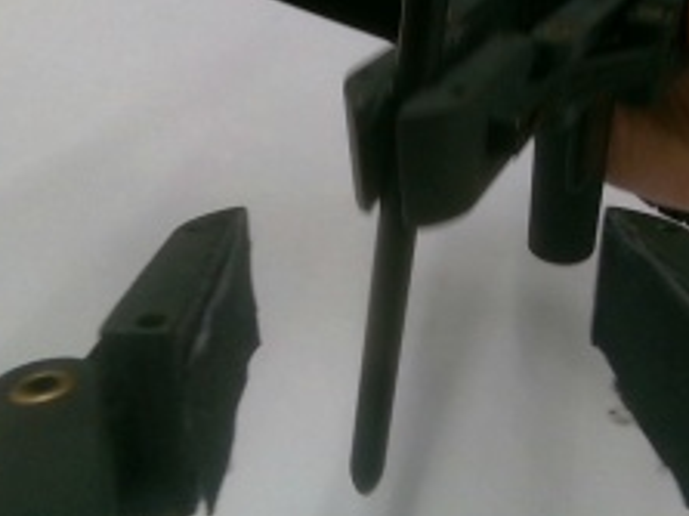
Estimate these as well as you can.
What's the extra depth of the surface at (282, 403) beyond the surface at (675, 261)?
Answer: approximately 15.4 cm
Say the depth of the surface at (38, 273).
Answer: approximately 25.4 cm
What's the range from the camera to the surface at (378, 177)?
Answer: approximately 11.7 cm
Give me the depth of the surface at (338, 199).
Answer: approximately 33.8 cm
